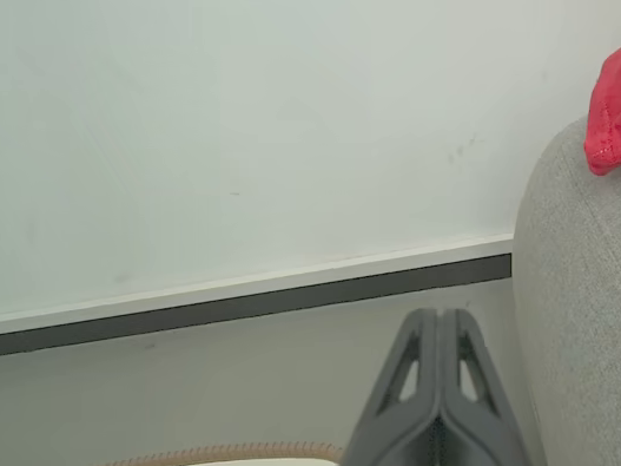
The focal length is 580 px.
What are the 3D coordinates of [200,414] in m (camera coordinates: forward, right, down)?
(0.750, -0.138, 0.229)

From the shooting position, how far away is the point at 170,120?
2.407 ft

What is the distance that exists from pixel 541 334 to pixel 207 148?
50.2 centimetres

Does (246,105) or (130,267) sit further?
(130,267)

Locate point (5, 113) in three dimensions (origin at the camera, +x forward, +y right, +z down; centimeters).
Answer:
(75.9, -34.4, -13.4)

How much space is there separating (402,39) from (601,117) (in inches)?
13.97

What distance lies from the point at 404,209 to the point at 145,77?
13.07 inches

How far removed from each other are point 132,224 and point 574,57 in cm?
59.0

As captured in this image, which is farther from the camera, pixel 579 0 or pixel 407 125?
pixel 407 125

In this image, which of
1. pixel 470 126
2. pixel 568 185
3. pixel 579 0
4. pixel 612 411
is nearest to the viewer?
pixel 612 411

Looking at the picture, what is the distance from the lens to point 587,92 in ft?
2.083

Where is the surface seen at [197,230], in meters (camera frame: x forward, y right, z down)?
(0.812, -0.146, -0.001)

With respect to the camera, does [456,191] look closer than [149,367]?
Yes

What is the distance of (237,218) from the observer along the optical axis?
79.6 centimetres

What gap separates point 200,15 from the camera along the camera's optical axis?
664 millimetres

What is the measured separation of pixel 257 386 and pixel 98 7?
46.2 cm

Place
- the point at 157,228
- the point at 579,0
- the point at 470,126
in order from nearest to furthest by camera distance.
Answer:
the point at 579,0, the point at 470,126, the point at 157,228

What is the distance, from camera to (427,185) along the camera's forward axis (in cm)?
72.9

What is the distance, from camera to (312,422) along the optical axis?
680 millimetres

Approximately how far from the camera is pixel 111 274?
0.871 m

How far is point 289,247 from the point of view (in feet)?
2.652

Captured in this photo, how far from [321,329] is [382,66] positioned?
365 millimetres

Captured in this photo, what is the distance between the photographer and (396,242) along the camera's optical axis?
78.1 centimetres
